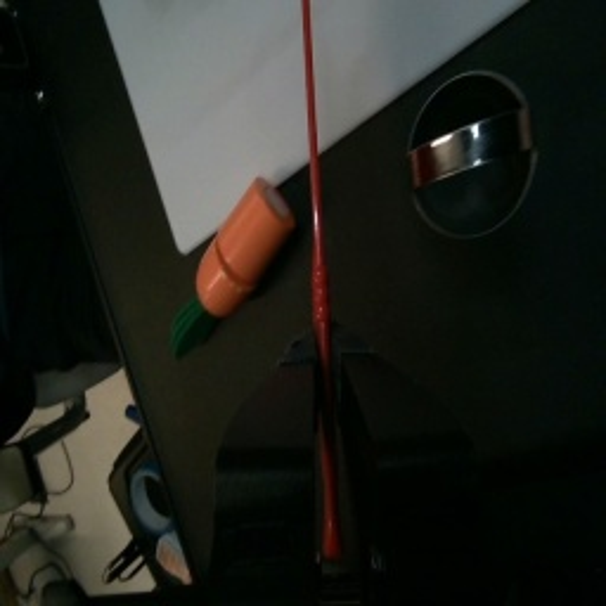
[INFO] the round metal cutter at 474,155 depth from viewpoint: 13.4cm
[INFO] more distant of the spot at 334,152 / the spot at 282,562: The spot at 334,152
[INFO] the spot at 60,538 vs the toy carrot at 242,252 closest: The toy carrot at 242,252
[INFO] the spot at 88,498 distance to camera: 155.9cm
